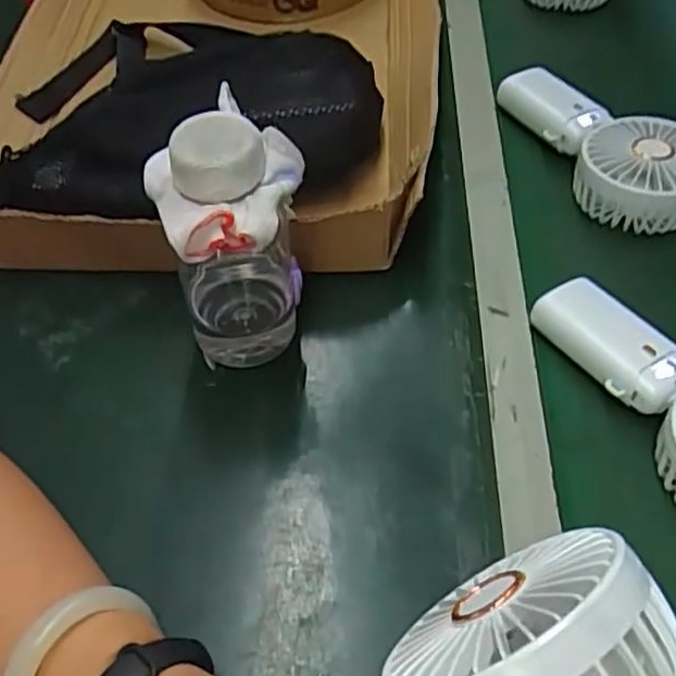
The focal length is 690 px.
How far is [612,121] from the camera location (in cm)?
53.4

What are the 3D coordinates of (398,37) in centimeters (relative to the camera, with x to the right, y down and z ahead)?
(5.6, -28.6, 69.2)

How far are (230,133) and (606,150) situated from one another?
30.6cm

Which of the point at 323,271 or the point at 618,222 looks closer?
the point at 323,271

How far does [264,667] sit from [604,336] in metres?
0.266

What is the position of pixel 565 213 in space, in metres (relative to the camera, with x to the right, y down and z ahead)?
(0.169, -0.092, 0.544)

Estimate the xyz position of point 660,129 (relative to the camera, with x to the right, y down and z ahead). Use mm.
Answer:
(223, -144, 518)

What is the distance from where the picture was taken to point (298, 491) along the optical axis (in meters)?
0.374

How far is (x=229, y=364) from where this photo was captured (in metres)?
0.419

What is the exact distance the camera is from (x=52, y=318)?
0.441m

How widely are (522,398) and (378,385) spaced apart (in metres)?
0.084

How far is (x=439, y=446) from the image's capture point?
1.272ft

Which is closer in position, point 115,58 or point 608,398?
point 608,398

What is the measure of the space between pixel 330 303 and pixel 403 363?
0.070 metres

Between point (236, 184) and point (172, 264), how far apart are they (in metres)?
0.144

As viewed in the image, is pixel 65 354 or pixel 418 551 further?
pixel 65 354

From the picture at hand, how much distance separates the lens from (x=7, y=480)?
31.9 cm

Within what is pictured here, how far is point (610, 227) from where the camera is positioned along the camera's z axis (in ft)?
1.712

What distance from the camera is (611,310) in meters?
0.432

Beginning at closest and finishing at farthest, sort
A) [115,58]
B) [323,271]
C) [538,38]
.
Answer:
[323,271] < [115,58] < [538,38]

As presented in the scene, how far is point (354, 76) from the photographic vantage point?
0.510m

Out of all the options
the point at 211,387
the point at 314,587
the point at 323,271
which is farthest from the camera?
the point at 323,271

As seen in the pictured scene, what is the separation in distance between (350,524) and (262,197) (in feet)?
0.564
